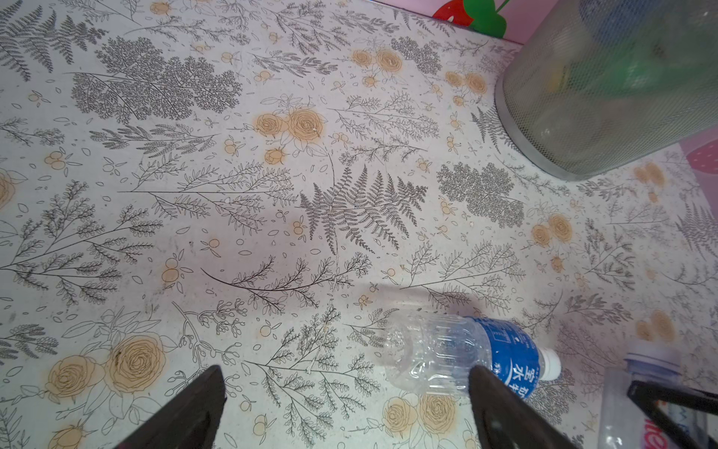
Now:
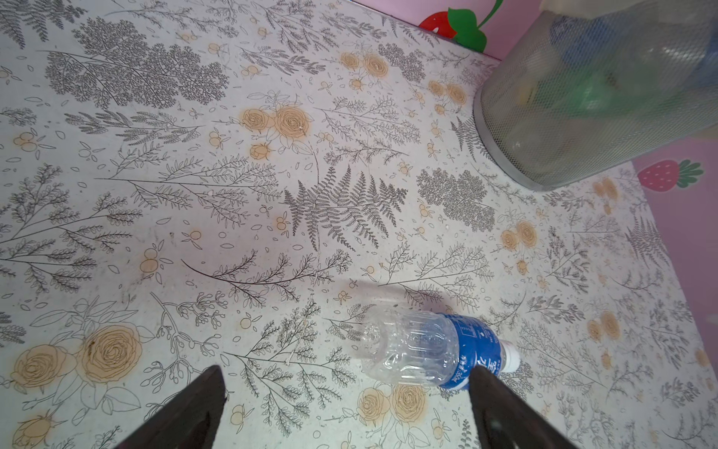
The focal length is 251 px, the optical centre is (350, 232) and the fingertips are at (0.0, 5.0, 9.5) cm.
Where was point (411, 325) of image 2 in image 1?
[438, 331]
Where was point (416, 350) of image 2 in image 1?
[444, 358]
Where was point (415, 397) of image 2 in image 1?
[444, 407]
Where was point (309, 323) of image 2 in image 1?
[329, 330]
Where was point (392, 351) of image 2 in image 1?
[419, 359]
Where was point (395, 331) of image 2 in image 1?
[421, 337]
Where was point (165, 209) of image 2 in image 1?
[184, 218]
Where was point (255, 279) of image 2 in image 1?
[274, 286]
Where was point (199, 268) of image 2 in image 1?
[219, 276]
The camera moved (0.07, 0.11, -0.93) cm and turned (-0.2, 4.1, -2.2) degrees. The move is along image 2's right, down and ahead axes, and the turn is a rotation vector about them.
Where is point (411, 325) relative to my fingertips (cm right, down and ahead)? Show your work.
In image 1: (438, 331)
Lens distortion: small
Without the rotation = (438, 331) rotated by (0.2, -4.1, 2.2) degrees = (414, 331)
Shift in y = 331 - 325 = 6 px, too small to triangulate
Estimated depth ≈ 22.0 cm
Right of the camera ≈ 5.3 cm
Down from the camera ≈ 7.6 cm
Offset = (right, down, depth) - fingertips = (5.3, 7.6, 22.0) - (0.0, 5.0, 9.5) = (5.3, 2.6, 12.5) cm
Is that point where the fingertips would close? no
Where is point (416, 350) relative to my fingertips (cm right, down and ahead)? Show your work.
In image 1: (444, 358)
Lens distortion: small
Without the rotation = (444, 358) rotated by (0.2, -4.1, 2.2) degrees = (419, 357)
Shift in y = 357 - 350 = 7 px, too small to triangulate
Estimated depth ≈ 21.3 cm
Right of the camera ≈ 5.6 cm
Down from the camera ≈ 9.4 cm
Offset = (right, down, depth) - fingertips = (5.6, 9.4, 21.3) - (0.0, 5.0, 9.5) = (5.6, 4.4, 11.8) cm
Is that point where the fingertips would close? no
